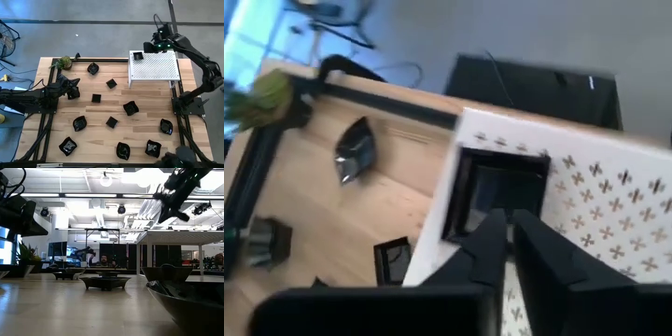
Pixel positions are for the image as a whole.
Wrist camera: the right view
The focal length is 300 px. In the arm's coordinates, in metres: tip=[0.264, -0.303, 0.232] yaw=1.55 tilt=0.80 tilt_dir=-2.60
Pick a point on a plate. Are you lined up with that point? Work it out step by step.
Plate: at (496, 191)
Where the gripper would land, going straight down: (606, 244)
Error right in the image ≈ -0.041 m
Error up in the image ≈ 0.029 m
Image right, in the arm's axes = (cos(yaw), sin(yaw)) = (cos(1.55), sin(1.55)) = (0.021, 1.000)
Image up, in the arm's axes = (-sin(yaw), cos(yaw)) = (-1.000, 0.021)
Move = error right × image right + error up × image up = -0.041 × (0.021, 1.000) + 0.029 × (-1.000, 0.021) = (-0.030, -0.040) m
New position = tip + move = (0.264, -0.303) + (-0.030, -0.040) = (0.234, -0.343) m
Length of the move = √((-0.030)² + (-0.040)²) = 0.050 m
Lined up (within 0.02 m)? 0.050 ≥ 0.02, so no
